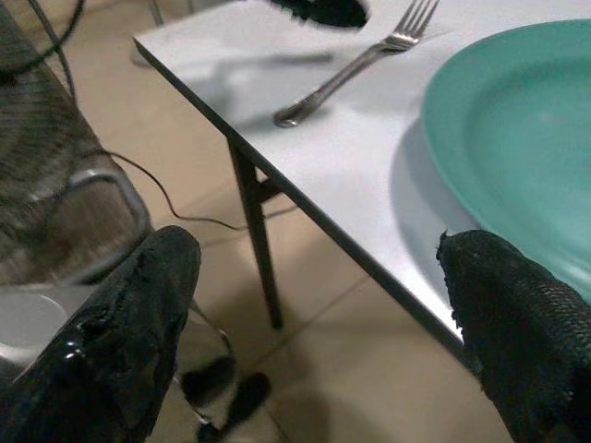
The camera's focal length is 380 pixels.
At what distance from the camera does the plate @ (517, 137) appear? Approx. 20.1 cm.
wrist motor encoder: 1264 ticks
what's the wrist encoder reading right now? 1264 ticks
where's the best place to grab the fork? by the middle of its handle
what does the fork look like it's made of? shiny metal
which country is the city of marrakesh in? morocco
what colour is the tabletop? white
What's the camera depth reading for point (534, 128)? Approx. 20.5 cm.
